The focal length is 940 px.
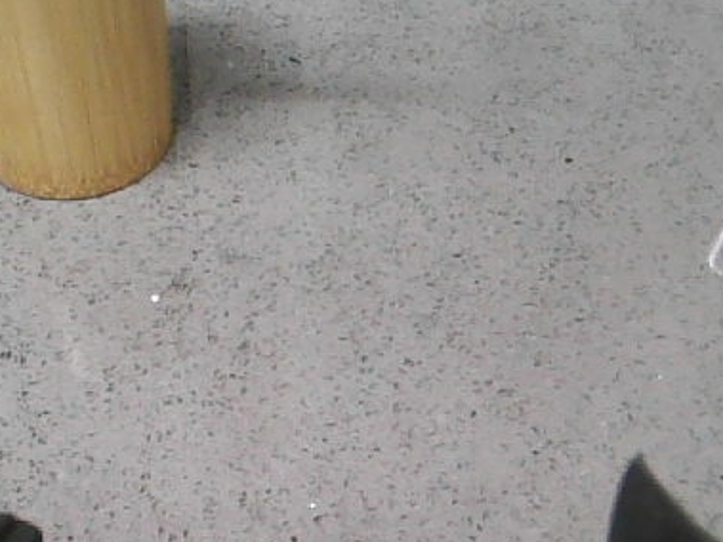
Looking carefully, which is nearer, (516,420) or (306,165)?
(516,420)

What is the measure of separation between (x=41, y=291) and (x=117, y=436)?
0.067 m

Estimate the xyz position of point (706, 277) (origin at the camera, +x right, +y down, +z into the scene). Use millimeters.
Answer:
(128, 3, 360)

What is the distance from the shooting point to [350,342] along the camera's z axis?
32.6 centimetres

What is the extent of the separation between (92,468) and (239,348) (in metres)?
0.064

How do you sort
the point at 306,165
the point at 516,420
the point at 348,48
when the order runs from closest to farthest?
the point at 516,420, the point at 306,165, the point at 348,48

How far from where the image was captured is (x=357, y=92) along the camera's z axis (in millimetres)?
411

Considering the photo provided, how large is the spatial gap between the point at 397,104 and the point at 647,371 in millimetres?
156

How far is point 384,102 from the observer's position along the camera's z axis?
1.339 feet

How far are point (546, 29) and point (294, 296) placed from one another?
19.8 cm

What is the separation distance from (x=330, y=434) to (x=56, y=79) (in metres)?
0.149

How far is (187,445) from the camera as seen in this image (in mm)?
295

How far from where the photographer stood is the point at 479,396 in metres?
0.317

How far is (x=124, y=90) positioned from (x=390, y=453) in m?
0.157

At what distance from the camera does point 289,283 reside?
340 millimetres

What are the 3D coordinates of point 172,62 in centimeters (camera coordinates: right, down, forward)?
(-8.3, -9.2, 41.4)

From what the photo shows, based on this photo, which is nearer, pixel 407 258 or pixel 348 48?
pixel 407 258

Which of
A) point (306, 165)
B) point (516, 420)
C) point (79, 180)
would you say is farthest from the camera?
point (306, 165)

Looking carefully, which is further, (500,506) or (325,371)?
(325,371)

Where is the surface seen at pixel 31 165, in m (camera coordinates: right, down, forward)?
(-0.122, -0.039, 0.343)

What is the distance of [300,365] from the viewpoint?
0.319 meters

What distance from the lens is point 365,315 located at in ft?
1.096

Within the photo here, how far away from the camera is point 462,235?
1.191ft
